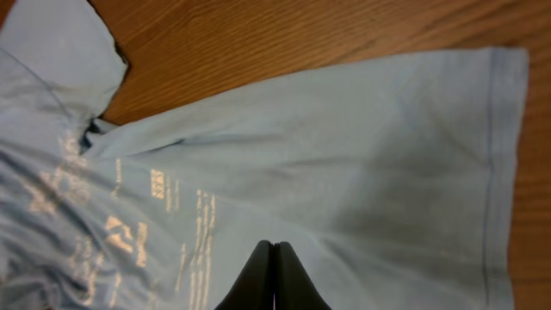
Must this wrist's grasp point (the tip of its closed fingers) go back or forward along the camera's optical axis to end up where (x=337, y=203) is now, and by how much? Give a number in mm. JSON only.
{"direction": "forward", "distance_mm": 136}

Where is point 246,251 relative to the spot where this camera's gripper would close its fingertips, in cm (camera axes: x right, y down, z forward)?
(-2.5, 5.9, 17.6)

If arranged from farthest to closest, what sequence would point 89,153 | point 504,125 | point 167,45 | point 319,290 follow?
point 89,153
point 167,45
point 319,290
point 504,125

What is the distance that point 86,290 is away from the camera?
376mm

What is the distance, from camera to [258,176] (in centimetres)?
25.7

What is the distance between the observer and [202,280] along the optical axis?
296 millimetres

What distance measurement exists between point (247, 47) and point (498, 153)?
0.682 feet

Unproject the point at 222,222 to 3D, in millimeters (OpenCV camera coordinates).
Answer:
(-50, 68, 278)

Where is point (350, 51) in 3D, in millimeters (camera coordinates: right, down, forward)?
(60, -79, 216)

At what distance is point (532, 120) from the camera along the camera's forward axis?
0.581 ft

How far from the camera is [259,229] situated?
262 millimetres

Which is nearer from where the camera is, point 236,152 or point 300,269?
point 300,269

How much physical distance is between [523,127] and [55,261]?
55.2 centimetres

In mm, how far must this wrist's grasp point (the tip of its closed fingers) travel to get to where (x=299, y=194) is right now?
150

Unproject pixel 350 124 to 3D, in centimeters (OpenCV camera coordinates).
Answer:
(6.2, -2.3, 22.1)

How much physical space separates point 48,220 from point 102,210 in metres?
0.119

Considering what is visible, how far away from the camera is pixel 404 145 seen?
20.8 cm

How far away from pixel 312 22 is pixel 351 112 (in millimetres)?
79

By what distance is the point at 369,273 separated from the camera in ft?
0.743

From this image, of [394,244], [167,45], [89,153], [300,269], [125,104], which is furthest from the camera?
[89,153]

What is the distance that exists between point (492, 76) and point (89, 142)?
410 mm

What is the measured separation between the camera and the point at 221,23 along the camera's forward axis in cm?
25.7

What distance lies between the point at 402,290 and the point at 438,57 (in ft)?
0.582

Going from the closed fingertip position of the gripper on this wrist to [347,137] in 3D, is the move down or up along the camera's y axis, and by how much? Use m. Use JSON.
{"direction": "up", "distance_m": 0.048}

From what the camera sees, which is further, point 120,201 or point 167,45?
point 120,201

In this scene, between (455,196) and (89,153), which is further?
(89,153)

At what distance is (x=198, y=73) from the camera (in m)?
0.272
